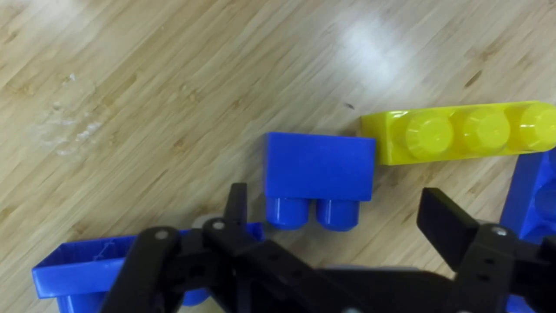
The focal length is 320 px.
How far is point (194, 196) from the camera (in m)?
0.21
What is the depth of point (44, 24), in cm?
18.9
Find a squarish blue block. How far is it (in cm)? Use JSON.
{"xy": [527, 218], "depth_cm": 21.8}
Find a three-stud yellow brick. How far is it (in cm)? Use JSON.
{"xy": [466, 131], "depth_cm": 16.8}
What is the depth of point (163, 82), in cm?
20.0
